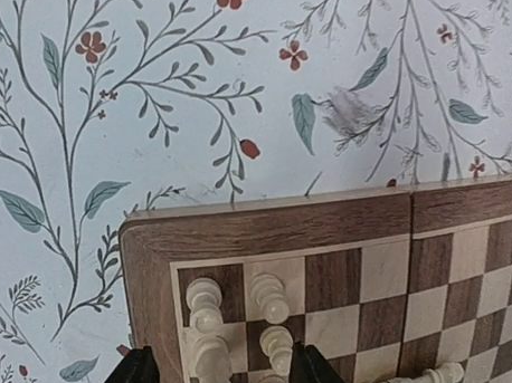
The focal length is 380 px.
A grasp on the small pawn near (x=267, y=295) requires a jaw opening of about 1.5 centimetres.
